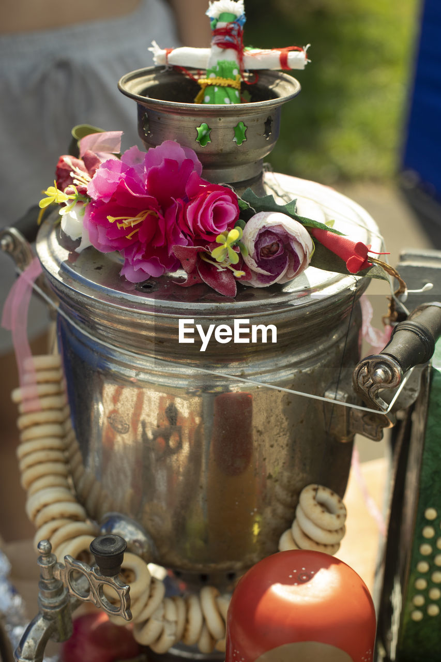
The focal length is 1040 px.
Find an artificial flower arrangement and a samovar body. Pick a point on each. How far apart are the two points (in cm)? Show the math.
Artificial flower arrangement: at (188, 220), depth ≈ 71.5 cm
Samovar body: at (215, 395), depth ≈ 74.2 cm
Offset across the image ≈ 12.3 cm
Depth offset = 74.2 - 71.5 = 2.7 cm
Distance = √(offset across the image² + depth offset²) = √(12.3² + 2.7²) = 12.6 cm
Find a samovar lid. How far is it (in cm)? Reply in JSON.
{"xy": [200, 297], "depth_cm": 72.9}
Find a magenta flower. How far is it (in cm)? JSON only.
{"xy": [142, 208], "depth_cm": 72.6}
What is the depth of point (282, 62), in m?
0.782
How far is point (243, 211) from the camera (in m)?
0.741
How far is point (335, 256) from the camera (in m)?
0.745
